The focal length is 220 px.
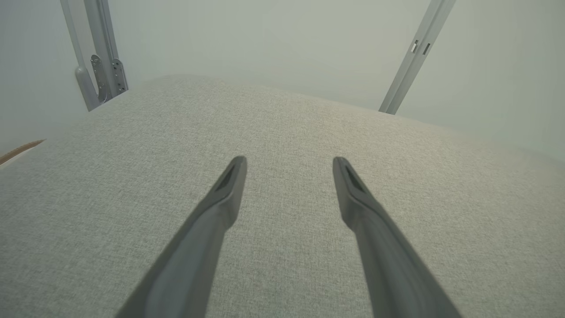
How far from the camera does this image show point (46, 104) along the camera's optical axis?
536 millimetres

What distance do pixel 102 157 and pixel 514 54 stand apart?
108.4 centimetres

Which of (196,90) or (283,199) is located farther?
(196,90)

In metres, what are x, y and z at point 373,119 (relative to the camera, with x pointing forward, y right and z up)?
(0.416, 0.177, 0.063)

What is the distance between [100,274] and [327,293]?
166 millimetres

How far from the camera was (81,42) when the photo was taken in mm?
632

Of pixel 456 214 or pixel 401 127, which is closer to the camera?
pixel 456 214

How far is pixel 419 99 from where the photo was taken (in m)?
0.766

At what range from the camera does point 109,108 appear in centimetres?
31.0

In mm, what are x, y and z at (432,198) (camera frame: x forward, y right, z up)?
(255, 181, -56)

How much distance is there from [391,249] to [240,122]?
0.916 feet

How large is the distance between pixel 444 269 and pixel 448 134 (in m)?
0.335

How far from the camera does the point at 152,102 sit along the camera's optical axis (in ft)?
1.089

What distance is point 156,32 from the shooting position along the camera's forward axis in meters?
0.692

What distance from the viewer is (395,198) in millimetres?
245

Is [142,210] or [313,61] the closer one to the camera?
[142,210]

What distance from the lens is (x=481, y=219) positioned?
0.796ft

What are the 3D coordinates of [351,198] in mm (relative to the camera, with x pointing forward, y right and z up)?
(78, 25, -17)

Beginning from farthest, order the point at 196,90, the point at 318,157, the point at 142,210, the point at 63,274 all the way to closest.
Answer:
the point at 196,90 > the point at 318,157 > the point at 142,210 > the point at 63,274

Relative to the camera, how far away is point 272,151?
10.70 inches

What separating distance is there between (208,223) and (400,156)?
0.313 m

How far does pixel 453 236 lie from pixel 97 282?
31.8cm

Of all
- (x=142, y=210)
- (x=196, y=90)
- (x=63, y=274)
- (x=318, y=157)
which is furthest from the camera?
(x=196, y=90)
